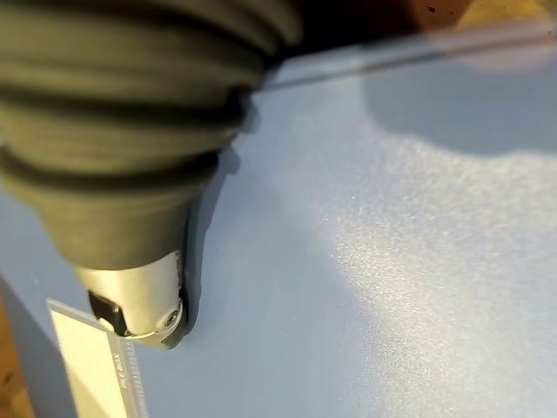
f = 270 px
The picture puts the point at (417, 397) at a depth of 3 inches.
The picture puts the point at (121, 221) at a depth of 3 inches.
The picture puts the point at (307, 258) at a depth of 3 inches.
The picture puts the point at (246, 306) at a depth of 4 inches.
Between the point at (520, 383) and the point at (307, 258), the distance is 2 inches.
